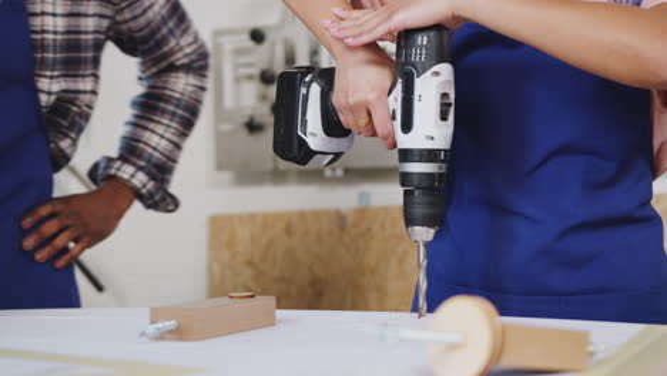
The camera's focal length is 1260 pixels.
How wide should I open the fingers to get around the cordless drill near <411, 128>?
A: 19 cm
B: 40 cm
A
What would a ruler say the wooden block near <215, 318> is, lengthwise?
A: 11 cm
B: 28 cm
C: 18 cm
A
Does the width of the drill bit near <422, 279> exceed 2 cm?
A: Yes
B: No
B
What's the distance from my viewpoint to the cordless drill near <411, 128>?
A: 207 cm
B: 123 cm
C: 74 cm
B
